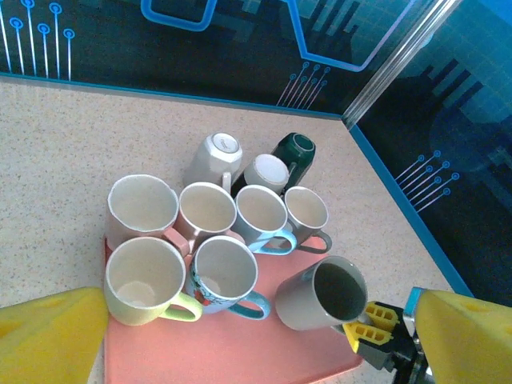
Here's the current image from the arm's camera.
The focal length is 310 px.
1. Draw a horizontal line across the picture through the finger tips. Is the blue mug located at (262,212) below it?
no
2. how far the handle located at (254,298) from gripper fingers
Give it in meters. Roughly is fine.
0.31 meters
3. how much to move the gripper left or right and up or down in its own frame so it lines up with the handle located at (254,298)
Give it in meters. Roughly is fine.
0.01 meters left, 0.22 meters down
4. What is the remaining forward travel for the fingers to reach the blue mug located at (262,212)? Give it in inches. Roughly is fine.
14 inches
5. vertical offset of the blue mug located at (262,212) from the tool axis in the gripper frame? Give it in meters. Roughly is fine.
0.17 meters down
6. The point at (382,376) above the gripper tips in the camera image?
no
